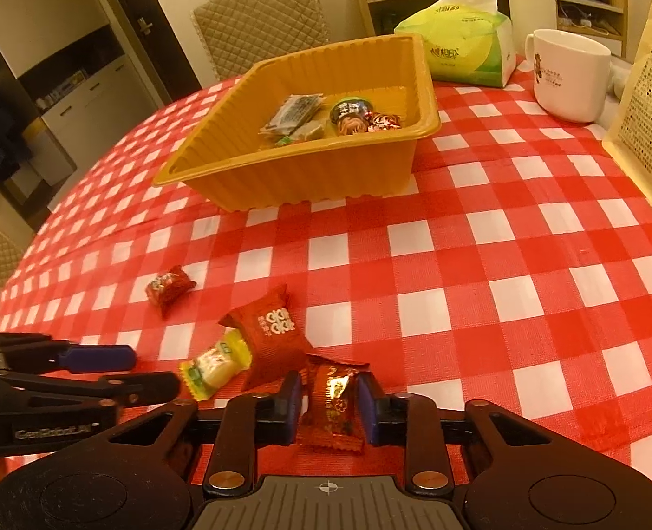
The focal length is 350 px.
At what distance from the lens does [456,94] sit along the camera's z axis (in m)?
0.336

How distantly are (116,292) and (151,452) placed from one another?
0.273 meters

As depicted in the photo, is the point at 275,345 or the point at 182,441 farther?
the point at 275,345

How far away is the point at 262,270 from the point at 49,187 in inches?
101.83

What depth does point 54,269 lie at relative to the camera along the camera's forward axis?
1.152 ft

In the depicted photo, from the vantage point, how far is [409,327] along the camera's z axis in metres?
0.184

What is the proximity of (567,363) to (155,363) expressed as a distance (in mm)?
258

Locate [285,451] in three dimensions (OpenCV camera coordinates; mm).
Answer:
(-21, 93, 155)

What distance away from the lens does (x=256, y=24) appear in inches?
38.13

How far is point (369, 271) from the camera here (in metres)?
0.216

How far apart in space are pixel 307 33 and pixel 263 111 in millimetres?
867

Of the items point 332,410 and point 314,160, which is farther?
point 314,160

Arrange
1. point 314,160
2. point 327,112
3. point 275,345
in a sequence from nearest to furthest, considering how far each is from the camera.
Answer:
point 275,345 < point 314,160 < point 327,112

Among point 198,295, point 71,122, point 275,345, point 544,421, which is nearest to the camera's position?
point 544,421

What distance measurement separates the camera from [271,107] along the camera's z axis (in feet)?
1.306

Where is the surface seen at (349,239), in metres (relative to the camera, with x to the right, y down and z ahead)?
(0.016, -0.018, 0.237)

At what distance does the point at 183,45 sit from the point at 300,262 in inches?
57.17

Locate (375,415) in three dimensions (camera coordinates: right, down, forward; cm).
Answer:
(1.4, 4.3, 9.2)

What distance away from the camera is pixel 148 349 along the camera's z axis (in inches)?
8.94

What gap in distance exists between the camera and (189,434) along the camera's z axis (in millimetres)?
75

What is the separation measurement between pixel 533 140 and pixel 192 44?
1426 mm

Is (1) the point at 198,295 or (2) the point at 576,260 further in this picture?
(1) the point at 198,295

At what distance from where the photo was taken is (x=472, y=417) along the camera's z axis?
0.250ft
